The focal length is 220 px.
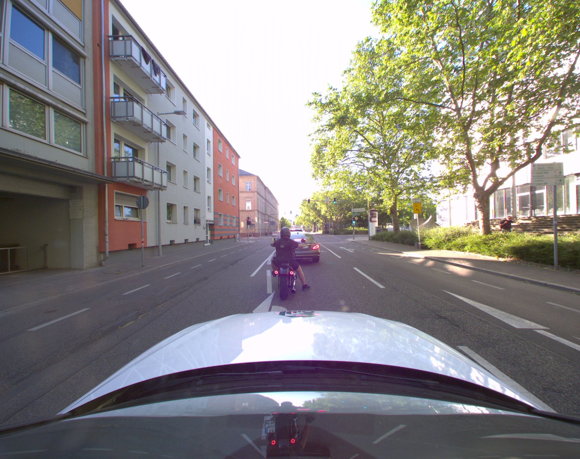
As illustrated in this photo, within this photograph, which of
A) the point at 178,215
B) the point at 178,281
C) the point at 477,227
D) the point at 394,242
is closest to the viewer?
the point at 178,281

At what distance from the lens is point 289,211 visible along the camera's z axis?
2047 inches

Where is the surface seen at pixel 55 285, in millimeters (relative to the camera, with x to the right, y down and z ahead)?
(-7150, 1706, 6514)

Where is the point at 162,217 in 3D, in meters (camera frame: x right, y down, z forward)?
(-8.35, -0.68, 13.72)

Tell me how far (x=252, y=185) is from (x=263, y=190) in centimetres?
911

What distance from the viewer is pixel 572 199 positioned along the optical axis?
17844 millimetres

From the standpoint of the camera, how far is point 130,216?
1162 cm

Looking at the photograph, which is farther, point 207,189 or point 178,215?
point 207,189

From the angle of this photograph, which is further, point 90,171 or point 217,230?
point 217,230

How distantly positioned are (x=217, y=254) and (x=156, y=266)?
18.2 feet

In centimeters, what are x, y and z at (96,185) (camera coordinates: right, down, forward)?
(-857, -182, 943)

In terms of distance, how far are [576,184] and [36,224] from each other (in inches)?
1340

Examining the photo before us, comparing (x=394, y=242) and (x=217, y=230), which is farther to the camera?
(x=217, y=230)

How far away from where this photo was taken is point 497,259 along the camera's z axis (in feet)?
30.8

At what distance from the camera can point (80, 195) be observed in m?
8.87

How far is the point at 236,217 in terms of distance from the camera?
30404 millimetres

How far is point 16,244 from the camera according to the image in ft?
29.1

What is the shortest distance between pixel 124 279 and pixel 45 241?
4868 millimetres

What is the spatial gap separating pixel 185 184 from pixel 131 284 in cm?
1198

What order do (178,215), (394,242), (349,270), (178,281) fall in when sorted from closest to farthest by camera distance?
(178,281) < (349,270) < (178,215) < (394,242)

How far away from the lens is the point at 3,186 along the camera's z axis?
686 cm

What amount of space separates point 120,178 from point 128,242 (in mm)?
3166

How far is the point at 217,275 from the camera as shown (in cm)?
771
